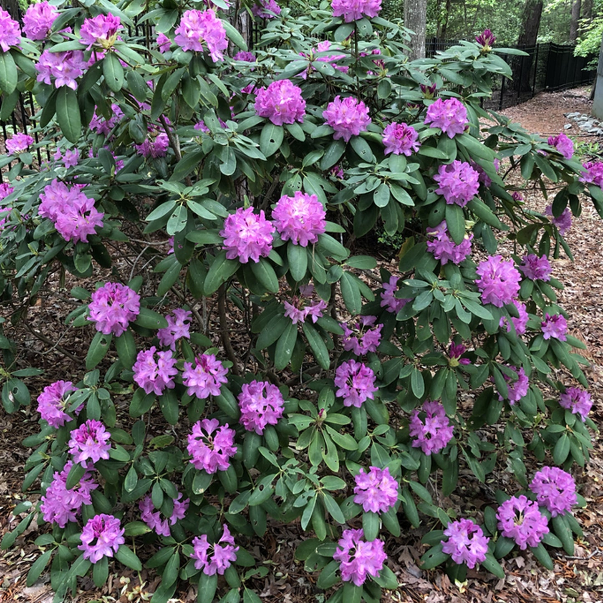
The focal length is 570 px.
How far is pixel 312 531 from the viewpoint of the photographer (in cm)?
236

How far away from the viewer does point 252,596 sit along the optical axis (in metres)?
2.00

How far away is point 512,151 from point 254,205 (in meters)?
1.12

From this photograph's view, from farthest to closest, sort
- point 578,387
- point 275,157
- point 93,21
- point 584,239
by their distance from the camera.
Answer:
point 584,239 → point 578,387 → point 275,157 → point 93,21

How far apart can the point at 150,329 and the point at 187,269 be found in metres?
0.28

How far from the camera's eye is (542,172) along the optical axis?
226 centimetres

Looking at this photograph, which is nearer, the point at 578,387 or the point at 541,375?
the point at 541,375

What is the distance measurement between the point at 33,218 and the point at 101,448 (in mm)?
943

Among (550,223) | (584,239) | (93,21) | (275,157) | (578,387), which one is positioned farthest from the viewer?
(584,239)

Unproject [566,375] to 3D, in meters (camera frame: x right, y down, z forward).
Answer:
(1.66, 0.46, 3.58)

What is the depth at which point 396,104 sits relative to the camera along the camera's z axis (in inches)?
91.2

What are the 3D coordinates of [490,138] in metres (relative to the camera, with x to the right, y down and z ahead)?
(0.76, -0.66, 2.31)

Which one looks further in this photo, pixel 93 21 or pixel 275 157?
pixel 275 157

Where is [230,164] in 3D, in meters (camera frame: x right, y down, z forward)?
(-0.21, -0.42, 1.74)

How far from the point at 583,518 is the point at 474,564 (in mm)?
793

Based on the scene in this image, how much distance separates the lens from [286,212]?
1.62 m

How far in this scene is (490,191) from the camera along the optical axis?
2227 millimetres

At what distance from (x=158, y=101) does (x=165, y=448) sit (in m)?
1.36

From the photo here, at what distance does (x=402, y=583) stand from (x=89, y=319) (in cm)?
154

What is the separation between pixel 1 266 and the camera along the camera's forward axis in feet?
7.80

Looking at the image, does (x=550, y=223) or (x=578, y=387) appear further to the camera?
(x=578, y=387)

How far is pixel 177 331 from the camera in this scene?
1.98 metres

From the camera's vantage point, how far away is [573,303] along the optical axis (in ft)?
14.8
